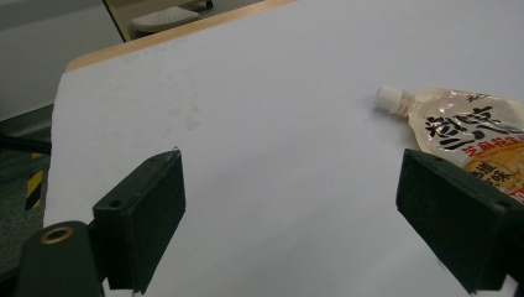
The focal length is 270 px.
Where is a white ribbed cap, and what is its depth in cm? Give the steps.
Position in the image: (388, 95)
Edges: (385, 109), (391, 86)
Apparent size = sqrt((391 - 385)^2 + (109 - 86)^2) = 24 px
True size: about 1.8 cm
Distance from the camera = focal length * true size / apparent size = 270 * 1.8 / 24 = 20.2 cm
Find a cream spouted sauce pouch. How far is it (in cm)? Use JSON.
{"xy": [466, 124], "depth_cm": 19.5}
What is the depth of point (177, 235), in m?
0.169
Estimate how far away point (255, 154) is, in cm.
20.8
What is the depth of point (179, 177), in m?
0.094
